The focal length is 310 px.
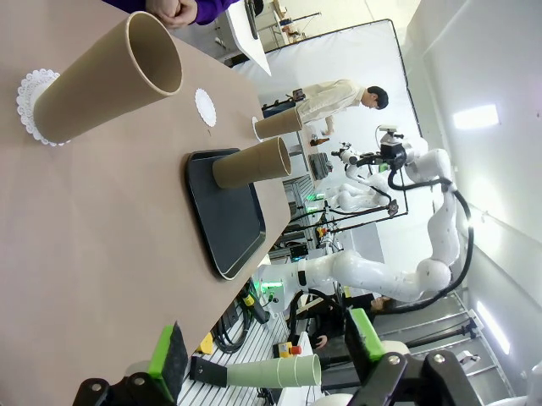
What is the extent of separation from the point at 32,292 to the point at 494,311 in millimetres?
4237

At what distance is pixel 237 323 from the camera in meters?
0.913

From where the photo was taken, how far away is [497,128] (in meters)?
2.329

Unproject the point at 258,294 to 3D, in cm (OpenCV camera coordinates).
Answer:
(-2.7, 30.5, 106.4)

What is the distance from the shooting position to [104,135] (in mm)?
352

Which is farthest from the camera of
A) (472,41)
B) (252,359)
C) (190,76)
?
(472,41)

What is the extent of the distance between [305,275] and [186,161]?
70.9cm

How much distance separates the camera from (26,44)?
0.225 m

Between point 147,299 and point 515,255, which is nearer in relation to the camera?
point 147,299

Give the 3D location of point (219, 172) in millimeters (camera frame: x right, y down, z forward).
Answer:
(-96, -76, 624)

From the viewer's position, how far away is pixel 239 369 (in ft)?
2.382

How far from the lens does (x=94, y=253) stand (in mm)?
301

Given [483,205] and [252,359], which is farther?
[483,205]

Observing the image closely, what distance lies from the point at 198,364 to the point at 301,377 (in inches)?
9.88

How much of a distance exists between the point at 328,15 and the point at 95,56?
14.282ft

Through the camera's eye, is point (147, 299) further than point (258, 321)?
No

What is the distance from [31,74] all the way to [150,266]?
0.288 metres

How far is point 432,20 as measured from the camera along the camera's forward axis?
284.8cm

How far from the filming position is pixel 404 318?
154.82 inches

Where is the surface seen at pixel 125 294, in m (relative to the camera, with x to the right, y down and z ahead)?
(-0.169, 0.103, 0.334)

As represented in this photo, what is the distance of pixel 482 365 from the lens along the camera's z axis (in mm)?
2609

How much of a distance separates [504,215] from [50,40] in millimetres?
3580

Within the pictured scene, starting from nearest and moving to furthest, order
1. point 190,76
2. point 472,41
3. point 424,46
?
1. point 190,76
2. point 472,41
3. point 424,46
